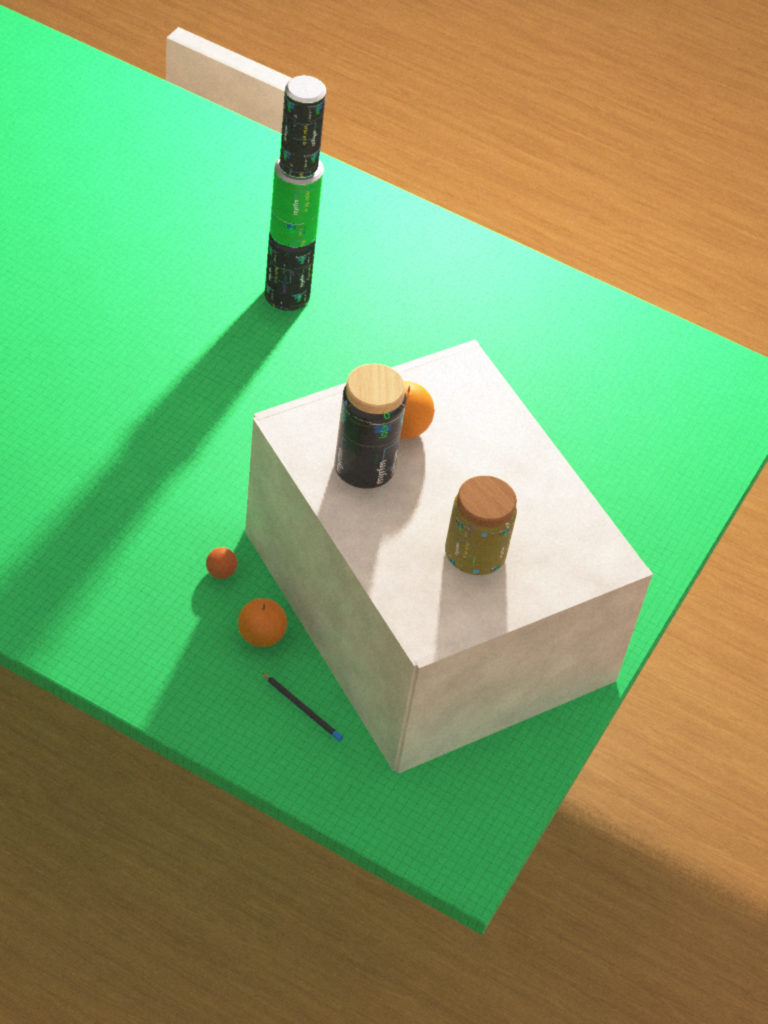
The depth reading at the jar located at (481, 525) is 2.16 m.
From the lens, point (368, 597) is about 2.20 m away.
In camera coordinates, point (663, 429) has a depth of 2.71 m.
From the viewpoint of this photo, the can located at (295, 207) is 2.63 m away.
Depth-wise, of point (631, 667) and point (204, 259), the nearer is point (631, 667).
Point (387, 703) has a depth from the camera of 2.26 m.
